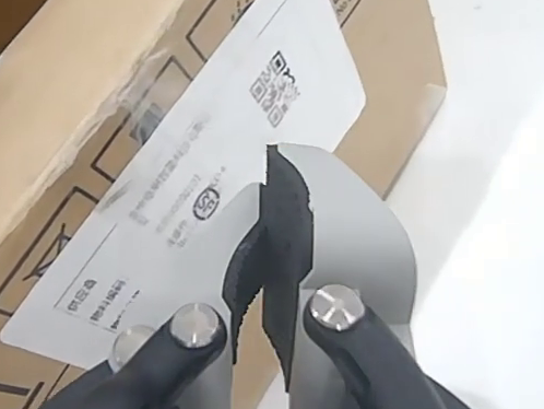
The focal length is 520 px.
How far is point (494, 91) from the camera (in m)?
0.254
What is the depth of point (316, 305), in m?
0.081
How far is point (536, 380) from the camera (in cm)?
19.4
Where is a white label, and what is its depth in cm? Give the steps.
Location: (215, 155)
Endpoints: (69, 363), (335, 21)
Apparent span = sqrt((335 - 69)^2 + (363 - 21)^2) = 433 px
Physical span ≈ 12.9 cm
Distance = focal length * physical span / apparent span = 520 * 12.9 / 433 = 15.5 cm
